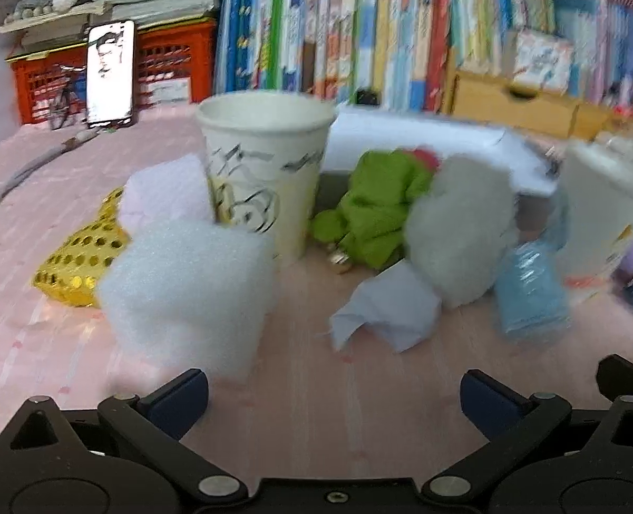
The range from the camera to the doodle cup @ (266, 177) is 18.6 centimetres.
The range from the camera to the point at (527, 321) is 17.8 centimetres.
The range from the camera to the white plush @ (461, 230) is 18.1 centimetres.
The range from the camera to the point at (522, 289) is 19.5 centimetres.
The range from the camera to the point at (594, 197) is 17.6 centimetres.
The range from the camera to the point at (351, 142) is 41.4 centimetres.
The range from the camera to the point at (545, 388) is 15.8 centimetres.
